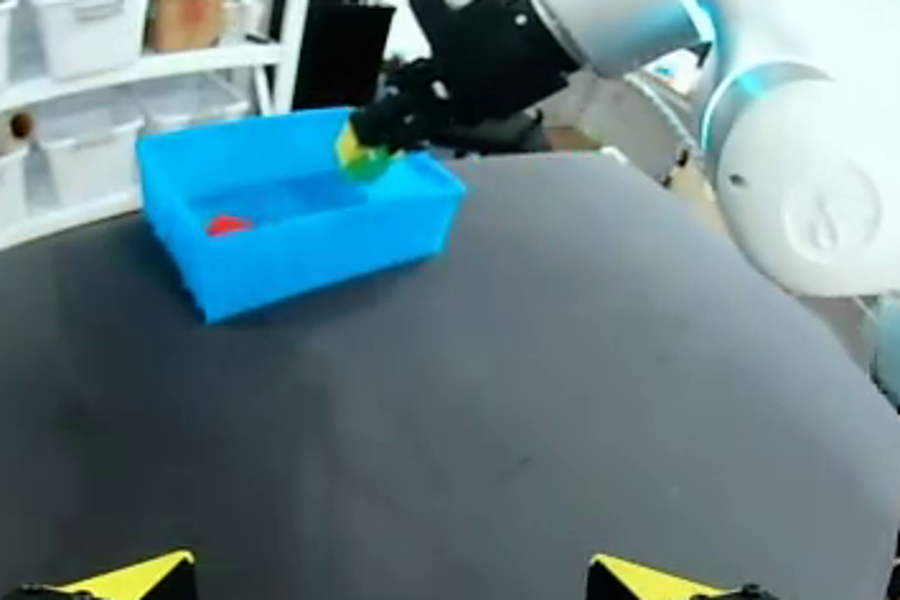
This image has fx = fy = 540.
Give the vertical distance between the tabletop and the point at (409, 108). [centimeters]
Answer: 15 cm
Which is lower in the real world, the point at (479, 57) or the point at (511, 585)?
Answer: The point at (511, 585)
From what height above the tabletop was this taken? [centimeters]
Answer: 27 cm
